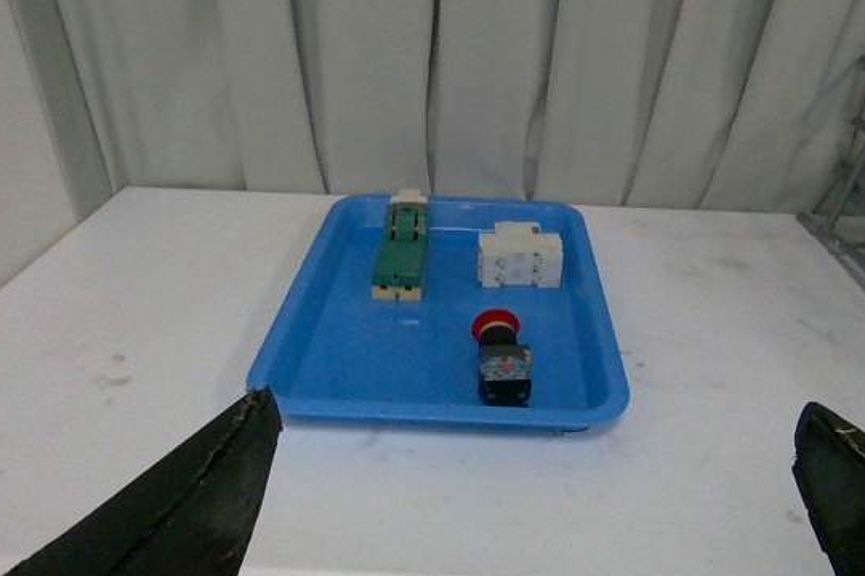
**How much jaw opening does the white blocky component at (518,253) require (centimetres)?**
My estimate is 7.8 cm.

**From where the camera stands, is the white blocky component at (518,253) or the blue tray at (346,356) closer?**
It's the blue tray.

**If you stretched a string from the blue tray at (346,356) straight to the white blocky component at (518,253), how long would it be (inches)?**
Just about 7.2 in.

